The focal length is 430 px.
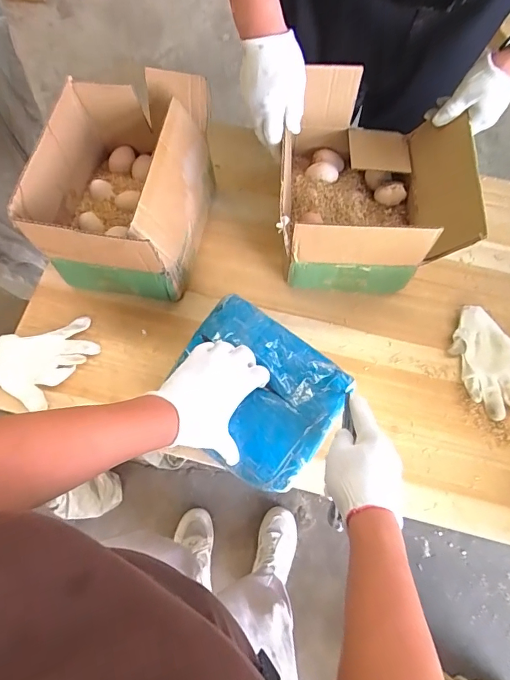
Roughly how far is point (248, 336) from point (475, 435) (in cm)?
35.4

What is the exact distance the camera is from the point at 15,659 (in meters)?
0.177

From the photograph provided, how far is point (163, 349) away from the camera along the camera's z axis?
2.167ft

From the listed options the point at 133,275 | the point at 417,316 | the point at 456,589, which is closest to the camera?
the point at 133,275

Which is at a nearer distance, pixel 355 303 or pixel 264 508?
pixel 355 303

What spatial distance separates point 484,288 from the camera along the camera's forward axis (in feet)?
2.284

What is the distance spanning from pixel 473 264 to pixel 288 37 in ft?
1.467

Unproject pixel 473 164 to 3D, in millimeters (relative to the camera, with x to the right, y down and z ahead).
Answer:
(299, -240, 592)

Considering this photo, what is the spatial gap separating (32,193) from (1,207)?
64.2 centimetres

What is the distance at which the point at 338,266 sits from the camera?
2.014 feet

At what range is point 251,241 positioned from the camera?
0.714m

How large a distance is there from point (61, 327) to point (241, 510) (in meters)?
0.803

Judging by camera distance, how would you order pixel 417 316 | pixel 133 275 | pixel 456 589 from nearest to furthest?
pixel 133 275, pixel 417 316, pixel 456 589

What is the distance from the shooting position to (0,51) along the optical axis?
0.859 meters

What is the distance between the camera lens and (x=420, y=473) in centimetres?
59.9

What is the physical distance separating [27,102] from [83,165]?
1.893 feet

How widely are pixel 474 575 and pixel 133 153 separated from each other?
1.342 metres

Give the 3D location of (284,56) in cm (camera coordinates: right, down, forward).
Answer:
(3.5, -34.0, 52.0)

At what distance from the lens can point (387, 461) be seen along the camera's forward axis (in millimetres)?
437

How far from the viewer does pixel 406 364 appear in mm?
654

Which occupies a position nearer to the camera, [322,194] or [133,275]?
[133,275]

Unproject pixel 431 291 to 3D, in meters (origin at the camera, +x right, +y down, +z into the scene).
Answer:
(0.281, -0.078, 0.690)
